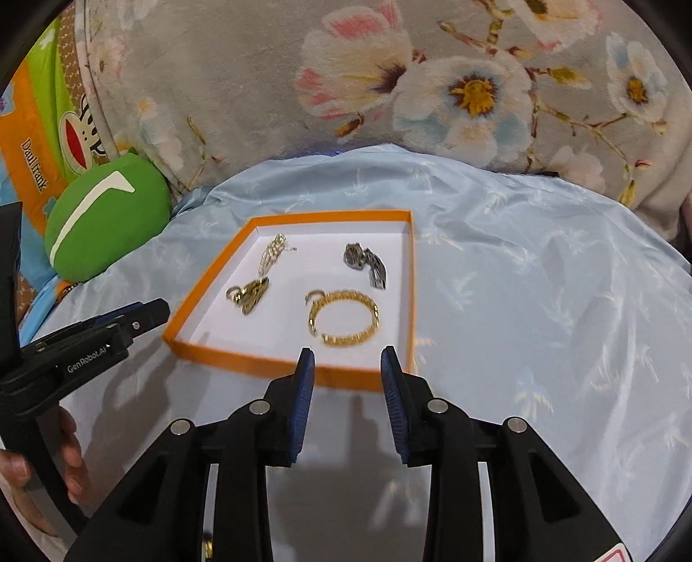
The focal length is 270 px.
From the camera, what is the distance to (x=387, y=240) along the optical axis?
0.306m

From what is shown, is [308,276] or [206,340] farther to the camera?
[308,276]

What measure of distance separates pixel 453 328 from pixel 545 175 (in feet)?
1.192

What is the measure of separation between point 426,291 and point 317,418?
147 millimetres

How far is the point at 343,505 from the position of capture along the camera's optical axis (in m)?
0.118

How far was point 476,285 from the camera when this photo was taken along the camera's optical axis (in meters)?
0.234

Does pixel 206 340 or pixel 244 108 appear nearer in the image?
pixel 206 340

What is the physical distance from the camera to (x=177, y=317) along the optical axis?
0.212 m

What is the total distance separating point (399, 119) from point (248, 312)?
341 millimetres

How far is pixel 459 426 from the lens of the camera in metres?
0.066

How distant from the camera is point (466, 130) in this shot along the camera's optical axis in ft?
1.040

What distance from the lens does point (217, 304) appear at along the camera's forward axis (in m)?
0.261

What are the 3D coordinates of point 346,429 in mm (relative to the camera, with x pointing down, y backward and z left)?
(90, -157, 1)

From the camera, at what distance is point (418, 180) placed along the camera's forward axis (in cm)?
31.4

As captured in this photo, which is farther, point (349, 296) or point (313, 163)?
point (313, 163)

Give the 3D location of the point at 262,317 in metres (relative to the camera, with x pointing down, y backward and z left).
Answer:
(0.026, -0.241, 0.080)

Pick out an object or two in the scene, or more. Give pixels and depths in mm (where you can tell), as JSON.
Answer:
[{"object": "gold bangle", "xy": [343, 320]}, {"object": "gold watch band", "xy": [254, 294]}, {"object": "light blue satin cloth", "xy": [540, 303], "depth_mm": 206}, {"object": "orange-rimmed white tray", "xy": [411, 277]}, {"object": "silver watch", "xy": [353, 256], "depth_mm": 273}, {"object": "pearl bracelet", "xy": [272, 257]}]

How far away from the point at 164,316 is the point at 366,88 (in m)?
0.376
